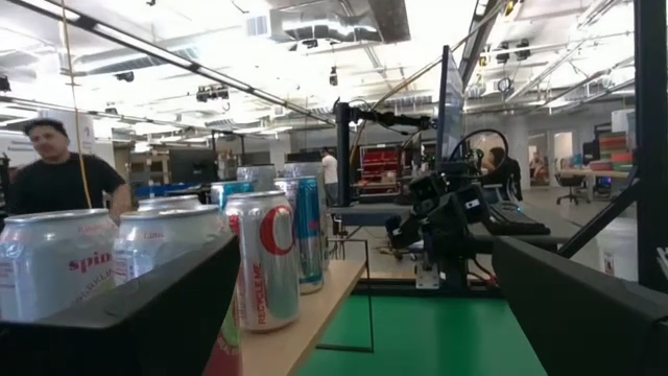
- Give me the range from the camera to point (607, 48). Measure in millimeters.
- Estimated at 4016 mm.
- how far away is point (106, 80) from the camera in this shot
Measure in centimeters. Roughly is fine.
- Roughly 434 cm.
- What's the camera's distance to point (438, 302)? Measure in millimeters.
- Maybe 680 mm.
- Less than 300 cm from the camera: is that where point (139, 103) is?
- Nope
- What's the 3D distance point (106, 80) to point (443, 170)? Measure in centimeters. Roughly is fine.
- Around 508 cm.
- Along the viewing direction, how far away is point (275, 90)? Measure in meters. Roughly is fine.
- Looks like 4.56 m.
